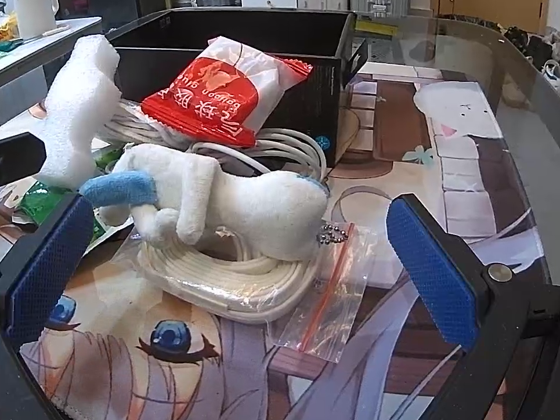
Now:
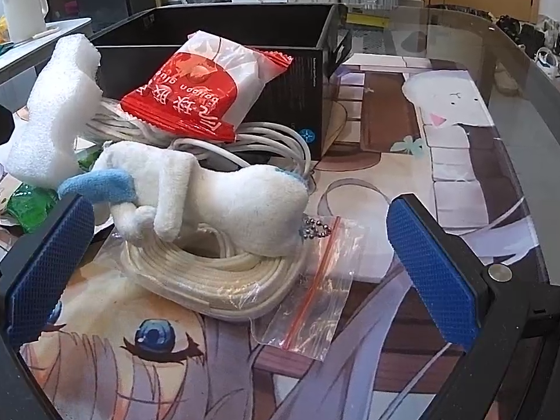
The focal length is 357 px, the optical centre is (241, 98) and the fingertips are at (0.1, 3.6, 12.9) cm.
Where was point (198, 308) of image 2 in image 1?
[215, 310]
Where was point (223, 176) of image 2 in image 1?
[245, 181]
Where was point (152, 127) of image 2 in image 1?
[172, 130]
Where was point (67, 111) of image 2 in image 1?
[86, 111]
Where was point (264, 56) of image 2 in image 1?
[285, 64]
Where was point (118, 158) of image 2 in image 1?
[140, 160]
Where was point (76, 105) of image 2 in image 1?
[95, 106]
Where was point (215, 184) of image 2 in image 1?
[237, 188]
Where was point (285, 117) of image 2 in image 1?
[301, 124]
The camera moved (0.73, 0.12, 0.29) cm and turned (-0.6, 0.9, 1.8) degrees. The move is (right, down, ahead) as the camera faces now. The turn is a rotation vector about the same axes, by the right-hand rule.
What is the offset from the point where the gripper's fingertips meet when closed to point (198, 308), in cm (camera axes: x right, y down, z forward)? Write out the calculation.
Same point in image 1: (215, 310)
Lens distortion: too large to triangulate
Estimated depth: about 12.1 cm
Right of the camera: about -1.7 cm
Down from the camera: about 8.2 cm
From the fingertips = (right, down, depth) - fingertips = (-1.7, 8.2, 12.1) - (0.1, 3.6, 12.9) = (-1.8, 4.6, -0.8) cm
Is that point where the fingertips would close? no
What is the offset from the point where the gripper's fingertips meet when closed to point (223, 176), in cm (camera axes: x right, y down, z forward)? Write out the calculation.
Same point in image 1: (245, 181)
Lens distortion: small
Without the rotation = (245, 181) rotated by (0.6, -0.9, -1.8) degrees = (242, 177)
Shift in x = 242 - 223 = 19 px
Pixels from centre = 242 - 241 = 1 px
Depth = (focal length * move right - pixels from centre * move ahead) / shift = (357 * 0.73 - 1 * 0.29) / 19 = (260.61 - 0.29) / 19 = 260.32 / 19 = 13.7 cm
Right of the camera = (x - centre x) * depth / focal length = (223 - 241) * 13.7 / 357 = -0.7 cm
Down from the camera = (y - centre y) * depth / focal length = (176 - 98) * 13.7 / 357 = 3.0 cm
From the fingertips = (right, down, depth) - fingertips = (-0.7, 3.0, 13.7) - (0.1, 3.6, 12.9) = (-0.8, -0.6, 0.8) cm
Is that point where the fingertips would close? maybe
